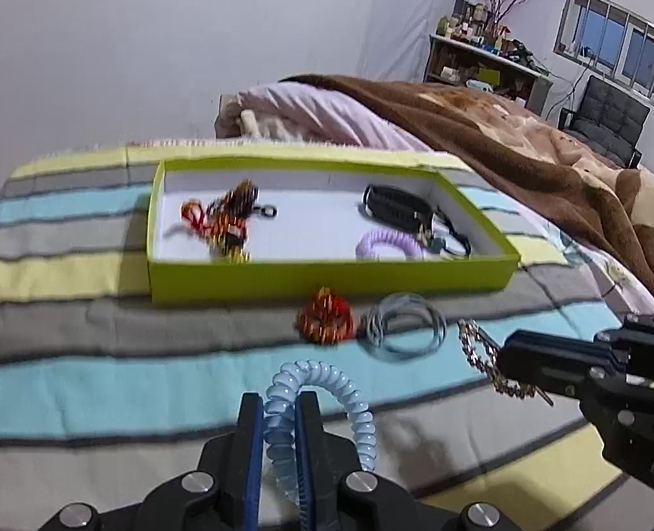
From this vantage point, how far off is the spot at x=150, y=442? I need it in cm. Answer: It's about 15.4 cm away.
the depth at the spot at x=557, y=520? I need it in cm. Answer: About 15.4 cm from the camera.
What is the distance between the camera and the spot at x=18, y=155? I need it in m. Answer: That's 0.897 m.
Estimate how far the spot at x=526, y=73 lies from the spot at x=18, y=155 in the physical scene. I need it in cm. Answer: Around 246.6 cm, point to point.
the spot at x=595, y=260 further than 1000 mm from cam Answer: no
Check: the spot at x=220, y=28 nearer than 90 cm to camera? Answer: no
